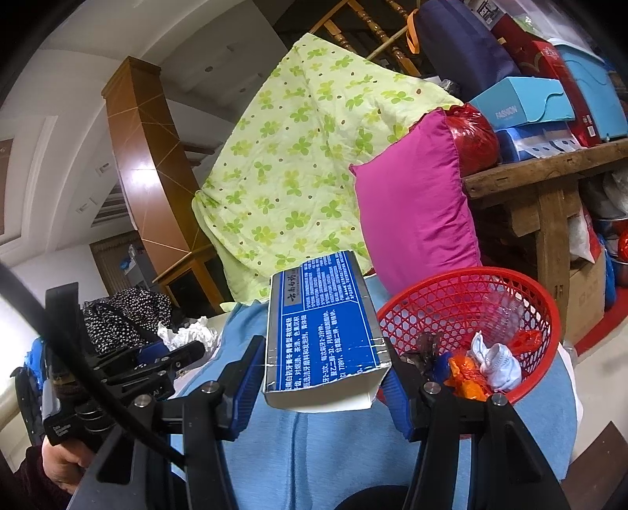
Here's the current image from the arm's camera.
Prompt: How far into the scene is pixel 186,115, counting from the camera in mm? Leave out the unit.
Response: 2236

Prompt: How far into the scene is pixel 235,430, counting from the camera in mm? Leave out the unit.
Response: 67

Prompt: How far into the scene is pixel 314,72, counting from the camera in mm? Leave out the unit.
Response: 878

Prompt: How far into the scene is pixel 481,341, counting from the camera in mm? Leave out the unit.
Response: 207

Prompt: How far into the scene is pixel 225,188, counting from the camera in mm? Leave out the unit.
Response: 1279

